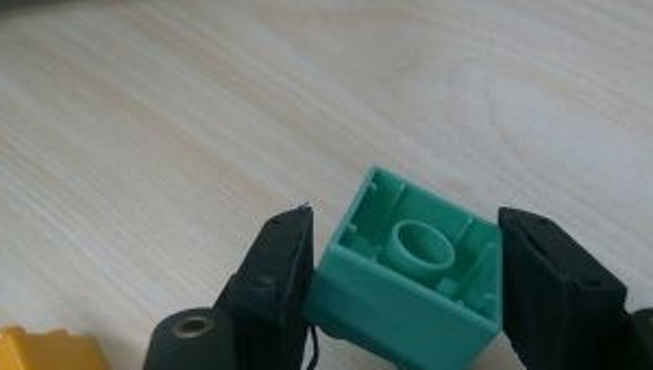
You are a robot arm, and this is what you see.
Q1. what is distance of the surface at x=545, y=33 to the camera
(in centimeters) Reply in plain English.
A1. Looks like 15.6cm.

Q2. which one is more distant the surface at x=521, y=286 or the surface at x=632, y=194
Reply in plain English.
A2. The surface at x=632, y=194, I'd say.

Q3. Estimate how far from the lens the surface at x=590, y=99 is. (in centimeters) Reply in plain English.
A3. Looks like 14.5cm.

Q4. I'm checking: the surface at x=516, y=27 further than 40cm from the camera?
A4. No.

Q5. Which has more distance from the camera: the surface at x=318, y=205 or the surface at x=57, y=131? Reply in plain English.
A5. The surface at x=57, y=131, by depth.

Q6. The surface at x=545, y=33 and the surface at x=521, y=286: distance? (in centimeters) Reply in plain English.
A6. The distance is about 10.7cm.

